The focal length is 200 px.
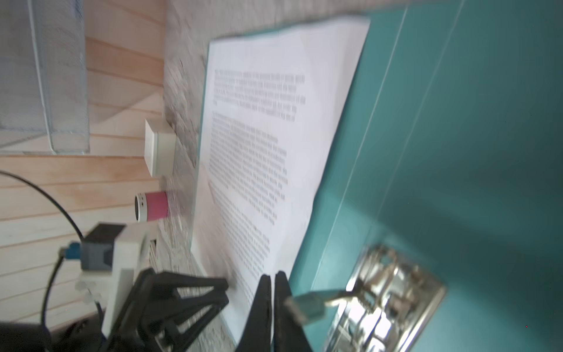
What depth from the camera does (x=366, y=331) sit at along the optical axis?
0.109 meters

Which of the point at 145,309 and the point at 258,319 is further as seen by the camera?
the point at 145,309

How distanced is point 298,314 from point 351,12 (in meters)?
0.144

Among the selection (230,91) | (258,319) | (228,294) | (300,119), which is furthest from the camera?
(228,294)

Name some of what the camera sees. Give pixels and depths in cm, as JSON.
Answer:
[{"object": "pink cylinder", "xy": [150, 205], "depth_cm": 43.9}, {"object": "clip", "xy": [387, 292], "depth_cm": 10.1}]

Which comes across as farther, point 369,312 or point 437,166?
point 369,312

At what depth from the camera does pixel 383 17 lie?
0.100 metres

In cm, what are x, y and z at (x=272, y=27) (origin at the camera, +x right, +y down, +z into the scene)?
(0.4, -11.4, 16.3)

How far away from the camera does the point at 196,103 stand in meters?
0.297

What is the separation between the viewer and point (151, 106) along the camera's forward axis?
513 mm

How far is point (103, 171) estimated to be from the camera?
0.507m

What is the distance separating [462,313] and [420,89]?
90 millimetres

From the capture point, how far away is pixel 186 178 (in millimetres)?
346

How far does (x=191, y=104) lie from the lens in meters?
0.317

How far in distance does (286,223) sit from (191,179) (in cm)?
22.4

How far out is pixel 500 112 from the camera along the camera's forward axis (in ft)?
0.233

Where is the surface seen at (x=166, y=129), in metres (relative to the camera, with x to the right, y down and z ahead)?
(-0.200, -0.080, 0.389)

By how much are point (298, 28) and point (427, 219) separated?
138mm
